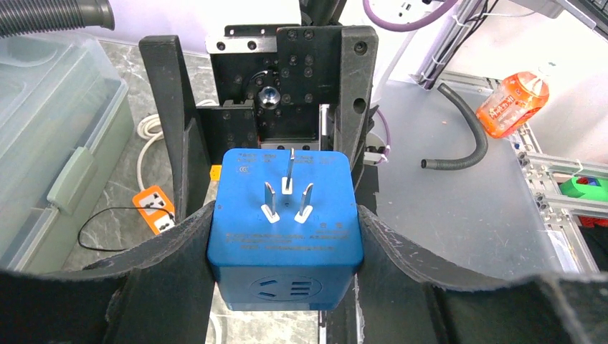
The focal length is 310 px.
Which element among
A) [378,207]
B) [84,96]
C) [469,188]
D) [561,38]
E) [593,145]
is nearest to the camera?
[84,96]

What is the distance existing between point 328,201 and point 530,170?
0.829 m

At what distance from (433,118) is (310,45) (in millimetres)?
694

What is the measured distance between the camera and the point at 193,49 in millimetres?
828

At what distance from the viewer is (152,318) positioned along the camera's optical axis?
0.241ft

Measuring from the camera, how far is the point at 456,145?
757 mm

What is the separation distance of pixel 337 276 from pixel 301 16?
0.678 feet

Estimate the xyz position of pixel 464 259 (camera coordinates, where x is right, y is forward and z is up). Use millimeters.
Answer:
(313, 595, -166)

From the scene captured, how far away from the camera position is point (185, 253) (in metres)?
0.093

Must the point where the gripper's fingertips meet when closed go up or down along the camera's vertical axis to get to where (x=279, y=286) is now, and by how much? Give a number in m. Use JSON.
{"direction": "down", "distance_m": 0.029}

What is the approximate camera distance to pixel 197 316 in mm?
105

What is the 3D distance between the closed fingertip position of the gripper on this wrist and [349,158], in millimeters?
55

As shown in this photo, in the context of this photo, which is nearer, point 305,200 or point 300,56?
point 305,200

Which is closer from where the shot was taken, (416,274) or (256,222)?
(416,274)

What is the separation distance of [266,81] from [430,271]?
0.578 feet

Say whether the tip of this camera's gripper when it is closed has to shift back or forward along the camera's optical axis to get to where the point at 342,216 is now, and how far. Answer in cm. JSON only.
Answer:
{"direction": "back", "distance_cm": 2.4}

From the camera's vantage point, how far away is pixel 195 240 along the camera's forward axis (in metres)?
0.102

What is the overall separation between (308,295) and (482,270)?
0.583 metres

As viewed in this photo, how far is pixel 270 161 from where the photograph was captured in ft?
0.458

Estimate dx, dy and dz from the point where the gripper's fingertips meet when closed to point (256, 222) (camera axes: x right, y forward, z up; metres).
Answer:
(-0.012, -0.028, -0.001)

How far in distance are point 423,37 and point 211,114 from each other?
0.755 meters

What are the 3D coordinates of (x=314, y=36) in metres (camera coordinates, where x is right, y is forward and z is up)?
(0.007, 0.189, 0.084)

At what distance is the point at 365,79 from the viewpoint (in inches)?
7.31

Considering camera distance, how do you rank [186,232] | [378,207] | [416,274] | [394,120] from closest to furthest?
[416,274]
[186,232]
[378,207]
[394,120]

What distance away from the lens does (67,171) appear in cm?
42.0

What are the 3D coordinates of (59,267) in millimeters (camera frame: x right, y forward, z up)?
(-374, 471, -144)
